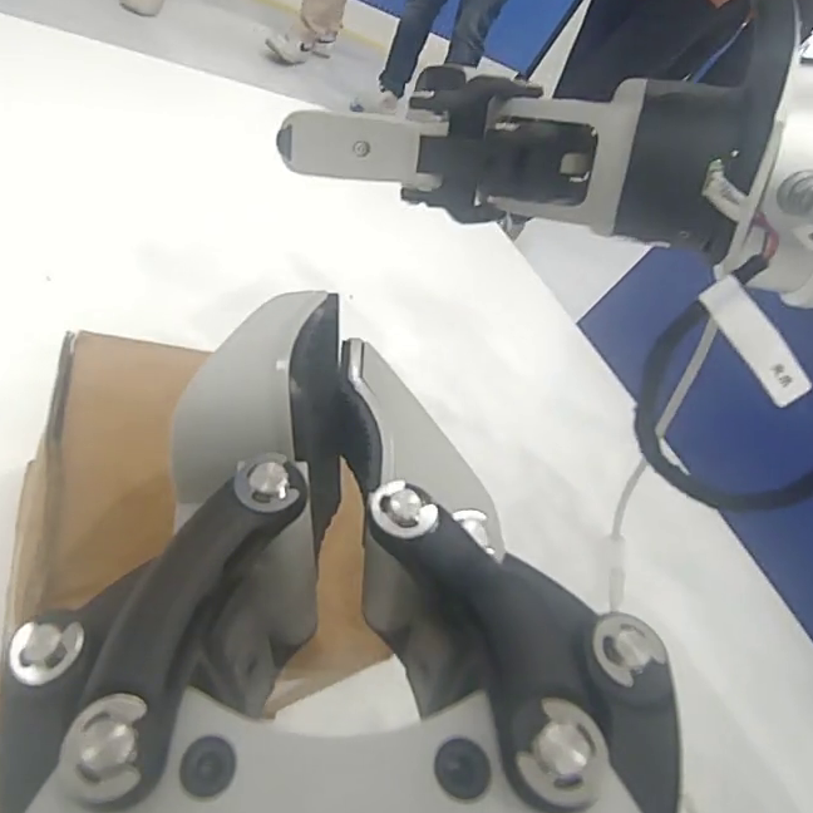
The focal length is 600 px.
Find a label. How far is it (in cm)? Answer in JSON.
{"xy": [735, 313], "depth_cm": 16.1}
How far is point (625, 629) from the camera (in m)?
0.07
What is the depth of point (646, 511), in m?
0.38
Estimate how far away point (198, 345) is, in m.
0.29
